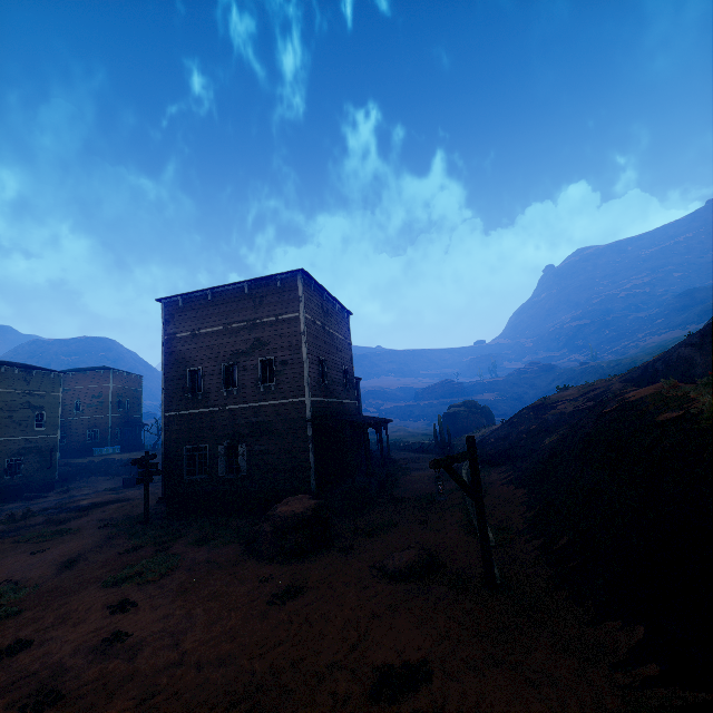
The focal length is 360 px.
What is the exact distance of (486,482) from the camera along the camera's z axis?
17.4 m

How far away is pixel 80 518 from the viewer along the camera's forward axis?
63.0 ft

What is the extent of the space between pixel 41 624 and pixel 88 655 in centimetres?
262

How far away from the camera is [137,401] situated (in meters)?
53.4

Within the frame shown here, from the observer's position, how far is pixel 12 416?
30359 mm

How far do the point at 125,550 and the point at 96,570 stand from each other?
162cm

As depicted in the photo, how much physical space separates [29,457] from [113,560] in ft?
94.1

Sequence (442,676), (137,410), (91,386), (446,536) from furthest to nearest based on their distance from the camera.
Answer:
(137,410), (91,386), (446,536), (442,676)

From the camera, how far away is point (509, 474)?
16.3 metres

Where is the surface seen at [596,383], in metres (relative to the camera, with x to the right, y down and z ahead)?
(17.73, 2.02, 26.33)

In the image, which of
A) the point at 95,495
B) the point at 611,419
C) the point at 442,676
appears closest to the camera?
the point at 442,676

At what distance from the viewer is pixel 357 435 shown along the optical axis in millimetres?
22859

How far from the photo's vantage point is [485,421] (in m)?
54.3

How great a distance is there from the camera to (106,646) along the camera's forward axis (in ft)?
22.4

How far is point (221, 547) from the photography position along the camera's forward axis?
12008mm

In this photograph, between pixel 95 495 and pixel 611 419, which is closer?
pixel 611 419

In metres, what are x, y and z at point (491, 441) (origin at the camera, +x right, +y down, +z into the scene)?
(10.14, 6.39, 26.72)

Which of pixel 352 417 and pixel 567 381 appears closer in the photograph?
pixel 352 417

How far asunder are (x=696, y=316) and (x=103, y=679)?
105026mm

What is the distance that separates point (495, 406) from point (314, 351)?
68059 mm

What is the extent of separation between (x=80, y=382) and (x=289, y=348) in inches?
1773

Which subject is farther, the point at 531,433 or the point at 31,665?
the point at 531,433

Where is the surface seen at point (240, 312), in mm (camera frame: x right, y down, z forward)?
(-5796, -2191, 17750)
